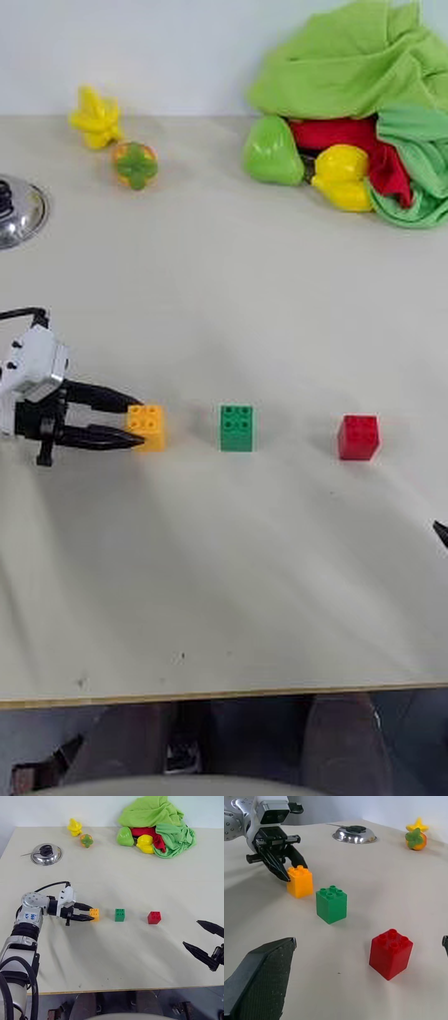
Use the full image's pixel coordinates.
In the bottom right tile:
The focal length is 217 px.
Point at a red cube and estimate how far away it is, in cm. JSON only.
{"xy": [391, 954], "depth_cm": 21.4}
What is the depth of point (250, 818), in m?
0.351
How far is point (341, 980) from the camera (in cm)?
22.9
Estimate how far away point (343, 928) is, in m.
0.304
